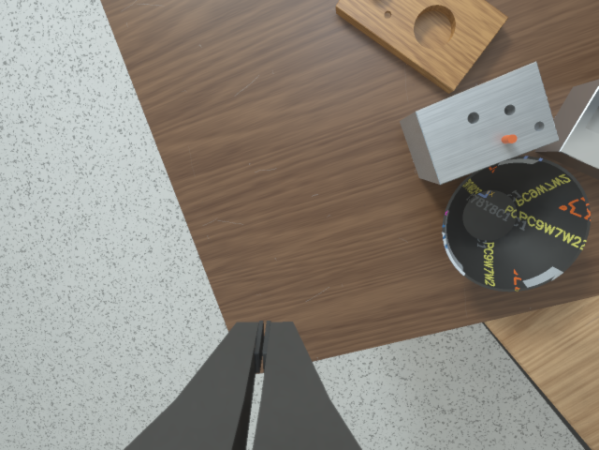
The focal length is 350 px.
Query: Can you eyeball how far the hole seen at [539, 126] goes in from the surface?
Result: About 0.6 centimeters.
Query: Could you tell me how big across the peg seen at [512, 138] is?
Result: About 0.5 centimeters.
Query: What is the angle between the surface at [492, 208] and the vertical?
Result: About 90 degrees.
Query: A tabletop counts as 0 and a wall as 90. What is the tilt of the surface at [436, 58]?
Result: About 0 degrees.
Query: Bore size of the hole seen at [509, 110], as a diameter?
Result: About 0.7 centimeters.
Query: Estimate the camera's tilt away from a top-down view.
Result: About 13 degrees.
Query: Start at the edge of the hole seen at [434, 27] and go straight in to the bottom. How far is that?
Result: About 1.1 centimeters.
